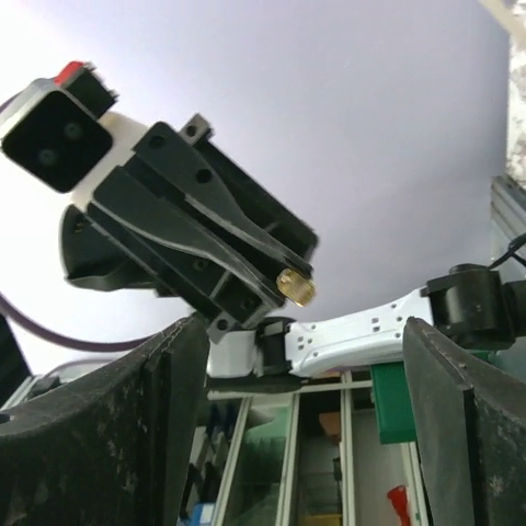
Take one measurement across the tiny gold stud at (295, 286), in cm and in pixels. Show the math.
Real size ≈ 1.5 cm
Opposite edges: (279, 276), (312, 297)
Apparent size = √((312 - 279)² + (297 - 276)²) = 39 px
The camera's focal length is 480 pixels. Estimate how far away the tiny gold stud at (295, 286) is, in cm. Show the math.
Depth = focal length × real size / apparent size = 480 × 1.5 / 39 = 18.5 cm
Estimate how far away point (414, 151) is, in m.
0.730
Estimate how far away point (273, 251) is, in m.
0.176
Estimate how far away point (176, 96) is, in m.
0.707
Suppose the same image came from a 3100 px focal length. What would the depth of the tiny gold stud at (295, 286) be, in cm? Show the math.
Depth = focal length × real size / apparent size = 3100 × 1.5 / 39 = 119.2 cm
